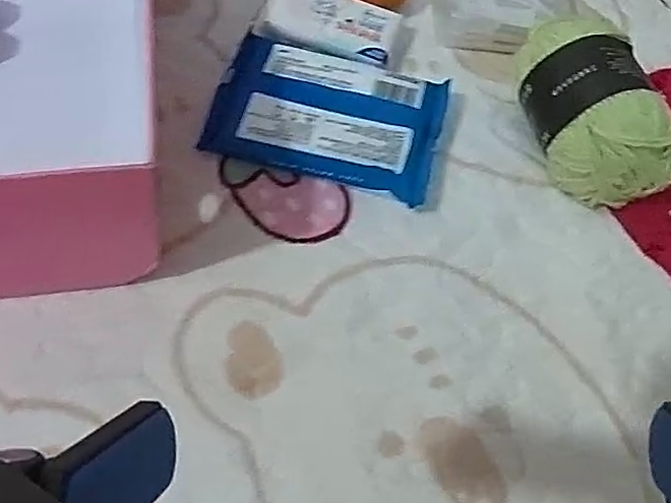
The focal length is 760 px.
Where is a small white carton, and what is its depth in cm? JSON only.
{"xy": [336, 18], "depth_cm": 45.0}
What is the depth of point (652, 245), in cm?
44.2
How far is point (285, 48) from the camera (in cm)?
43.3
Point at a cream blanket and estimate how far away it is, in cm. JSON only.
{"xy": [397, 318], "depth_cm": 38.6}
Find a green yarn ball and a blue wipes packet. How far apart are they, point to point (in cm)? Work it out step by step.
Green yarn ball: pixel (605, 115), depth ≈ 40.5 cm
Blue wipes packet: pixel (330, 120), depth ≈ 41.6 cm
Gap in the image plane ≈ 15.1 cm
Depth gap = 41.6 − 40.5 = 1.1 cm
Distance = √(gap in the image plane² + depth gap²) = √(15.1² + 1.1²) = 15.1 cm
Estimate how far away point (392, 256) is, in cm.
40.3
